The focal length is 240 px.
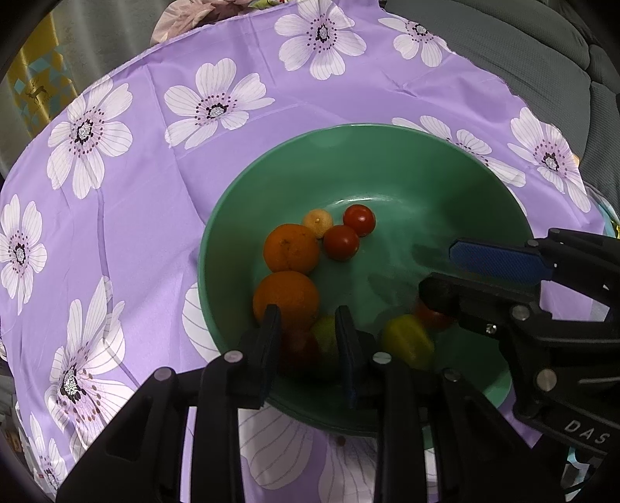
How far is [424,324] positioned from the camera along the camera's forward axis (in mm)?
140

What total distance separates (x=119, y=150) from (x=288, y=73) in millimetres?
414

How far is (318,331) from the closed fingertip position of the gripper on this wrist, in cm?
1.7

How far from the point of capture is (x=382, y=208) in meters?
0.21

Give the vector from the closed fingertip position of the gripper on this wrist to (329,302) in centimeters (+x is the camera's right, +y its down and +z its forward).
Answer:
(1.5, 0.3, 4.7)

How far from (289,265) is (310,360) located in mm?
73

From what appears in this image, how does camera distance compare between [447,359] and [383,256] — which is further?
[383,256]

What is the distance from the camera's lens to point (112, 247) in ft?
0.80

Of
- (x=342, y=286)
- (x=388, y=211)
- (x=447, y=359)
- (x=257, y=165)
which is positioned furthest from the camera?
(x=388, y=211)

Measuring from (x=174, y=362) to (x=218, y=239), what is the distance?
4.34 inches

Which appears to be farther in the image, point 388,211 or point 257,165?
point 388,211

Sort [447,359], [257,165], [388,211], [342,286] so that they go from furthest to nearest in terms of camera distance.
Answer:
[388,211] → [342,286] → [257,165] → [447,359]

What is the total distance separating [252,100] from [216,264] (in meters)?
0.45

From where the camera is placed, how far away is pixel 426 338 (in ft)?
0.41

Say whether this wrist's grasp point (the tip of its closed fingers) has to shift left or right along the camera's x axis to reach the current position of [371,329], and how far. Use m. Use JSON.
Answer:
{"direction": "right", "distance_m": 0.044}

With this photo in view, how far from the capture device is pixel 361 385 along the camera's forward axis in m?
0.07

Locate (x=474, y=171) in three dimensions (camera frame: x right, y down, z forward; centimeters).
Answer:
(12.3, -6.1, 14.1)

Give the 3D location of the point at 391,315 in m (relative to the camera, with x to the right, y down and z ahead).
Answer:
(0.060, 0.047, 0.165)

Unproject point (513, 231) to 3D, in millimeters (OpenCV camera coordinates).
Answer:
(135, -15, 115)

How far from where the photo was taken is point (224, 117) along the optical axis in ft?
1.27

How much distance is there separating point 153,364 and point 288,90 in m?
0.54

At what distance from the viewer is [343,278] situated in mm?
187

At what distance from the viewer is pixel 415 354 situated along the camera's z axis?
120mm

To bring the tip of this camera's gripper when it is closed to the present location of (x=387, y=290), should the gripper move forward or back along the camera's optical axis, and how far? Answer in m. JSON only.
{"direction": "forward", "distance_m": 0.047}

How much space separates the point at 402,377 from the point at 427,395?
0.01 m

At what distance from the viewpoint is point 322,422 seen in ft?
0.24
